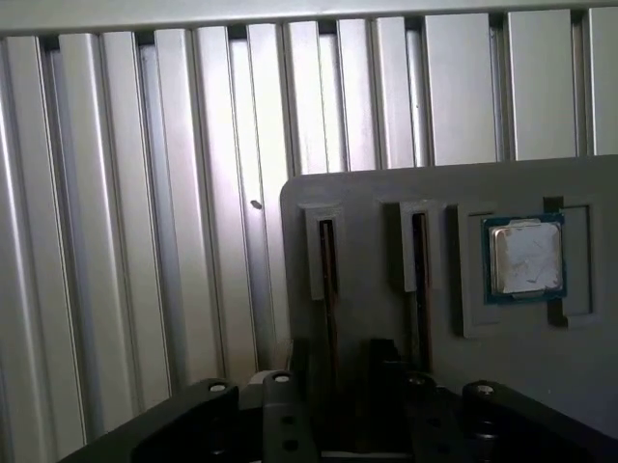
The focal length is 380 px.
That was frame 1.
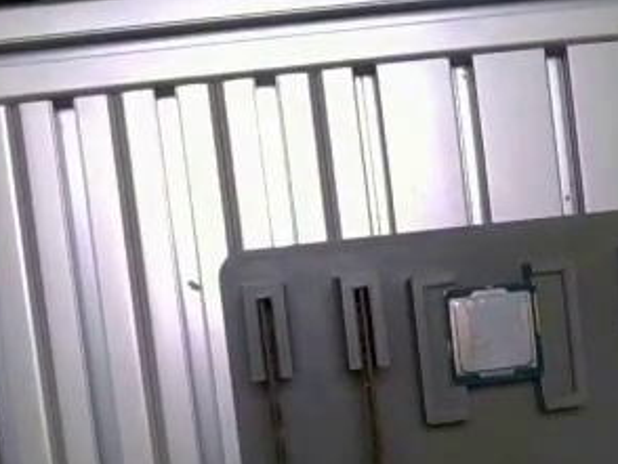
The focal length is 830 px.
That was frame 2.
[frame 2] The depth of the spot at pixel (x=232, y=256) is 33 centimetres.
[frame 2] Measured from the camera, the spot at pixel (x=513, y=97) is 34 centimetres away.
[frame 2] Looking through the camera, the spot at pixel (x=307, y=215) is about 34 centimetres away.
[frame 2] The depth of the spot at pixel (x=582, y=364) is 32 centimetres.
